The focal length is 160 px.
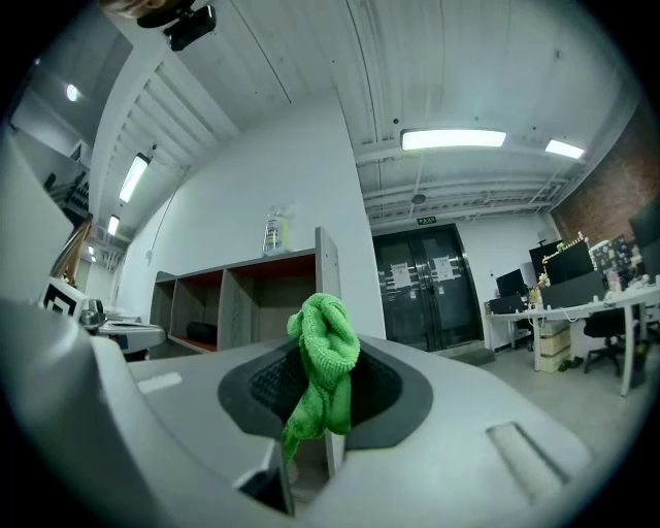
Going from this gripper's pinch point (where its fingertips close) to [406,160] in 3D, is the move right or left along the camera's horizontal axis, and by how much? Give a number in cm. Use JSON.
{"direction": "right", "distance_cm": 99.6}

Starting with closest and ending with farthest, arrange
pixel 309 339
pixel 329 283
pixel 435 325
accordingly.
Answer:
pixel 309 339 → pixel 329 283 → pixel 435 325

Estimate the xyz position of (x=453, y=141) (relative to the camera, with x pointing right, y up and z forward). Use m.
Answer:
(1.143, 1.091, 1.005)

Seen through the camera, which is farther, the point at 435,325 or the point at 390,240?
the point at 390,240

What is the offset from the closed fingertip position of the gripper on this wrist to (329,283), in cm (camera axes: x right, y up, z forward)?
(0.6, 0.7, 19.1)

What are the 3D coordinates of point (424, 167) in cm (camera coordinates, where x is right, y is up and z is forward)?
(130.7, 127.1, 177.7)

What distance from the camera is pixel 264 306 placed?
432mm

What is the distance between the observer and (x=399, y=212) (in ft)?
9.090

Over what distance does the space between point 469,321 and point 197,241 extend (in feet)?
12.305

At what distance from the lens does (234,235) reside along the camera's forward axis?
57.9cm

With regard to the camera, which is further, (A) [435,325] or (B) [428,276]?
(B) [428,276]

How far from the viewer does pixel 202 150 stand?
1335 mm

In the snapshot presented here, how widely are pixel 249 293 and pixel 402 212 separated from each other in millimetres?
3039

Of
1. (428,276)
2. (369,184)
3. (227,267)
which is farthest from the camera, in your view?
(428,276)

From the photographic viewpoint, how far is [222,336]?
0.964ft

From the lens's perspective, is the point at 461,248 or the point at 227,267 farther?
the point at 461,248

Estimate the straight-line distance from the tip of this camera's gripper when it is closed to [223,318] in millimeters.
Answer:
328

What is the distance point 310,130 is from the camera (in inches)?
27.64

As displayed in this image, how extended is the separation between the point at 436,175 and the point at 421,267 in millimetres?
1671

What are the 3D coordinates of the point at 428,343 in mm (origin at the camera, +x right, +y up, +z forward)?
(1755, -1509, 2300)

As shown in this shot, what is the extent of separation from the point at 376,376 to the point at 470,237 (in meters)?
3.722

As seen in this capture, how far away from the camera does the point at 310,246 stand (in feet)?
1.455

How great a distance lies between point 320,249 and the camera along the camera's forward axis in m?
0.283

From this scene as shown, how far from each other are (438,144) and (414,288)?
2366mm

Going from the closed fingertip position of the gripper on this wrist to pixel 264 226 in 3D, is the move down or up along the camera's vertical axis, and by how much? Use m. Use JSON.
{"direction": "up", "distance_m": 0.174}

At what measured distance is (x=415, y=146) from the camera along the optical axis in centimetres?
112.5

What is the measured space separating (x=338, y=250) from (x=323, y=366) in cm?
36.1
